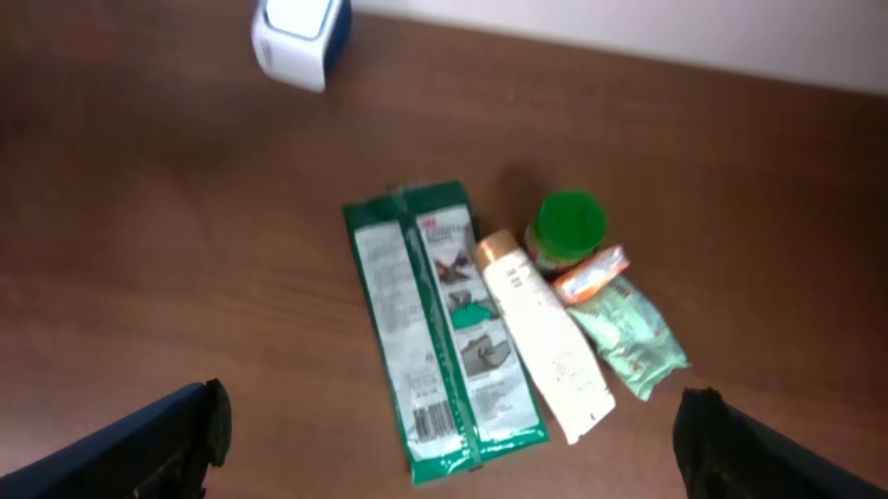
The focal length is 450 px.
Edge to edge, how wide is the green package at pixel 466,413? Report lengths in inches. roughly 4.9 in
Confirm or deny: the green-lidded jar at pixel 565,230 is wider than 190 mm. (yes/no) no
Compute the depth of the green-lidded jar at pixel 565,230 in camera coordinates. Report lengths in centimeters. roughly 42.9 cm
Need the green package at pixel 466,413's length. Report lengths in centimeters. roughly 30.2 cm
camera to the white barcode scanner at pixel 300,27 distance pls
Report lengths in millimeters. roughly 514 mm
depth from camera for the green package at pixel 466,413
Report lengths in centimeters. roughly 44.3 cm
